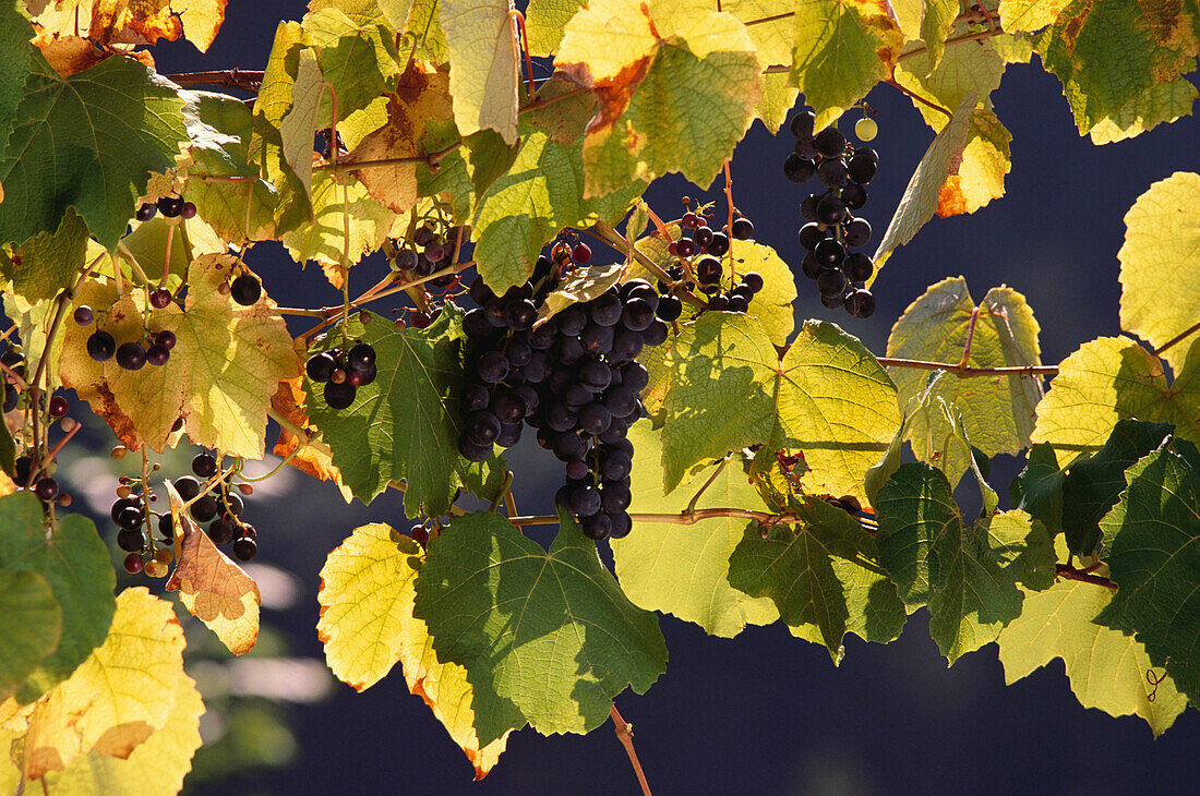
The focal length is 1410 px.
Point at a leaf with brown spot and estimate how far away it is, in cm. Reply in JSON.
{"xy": [213, 582], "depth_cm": 64.7}
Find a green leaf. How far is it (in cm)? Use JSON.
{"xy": [536, 625], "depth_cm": 65.2}
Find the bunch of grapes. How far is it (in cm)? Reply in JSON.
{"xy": [564, 386], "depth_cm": 64.1}
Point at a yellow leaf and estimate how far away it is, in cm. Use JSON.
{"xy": [392, 631], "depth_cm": 69.5}
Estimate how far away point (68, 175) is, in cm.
55.6
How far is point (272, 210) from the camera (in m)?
0.62
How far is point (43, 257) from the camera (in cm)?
59.0
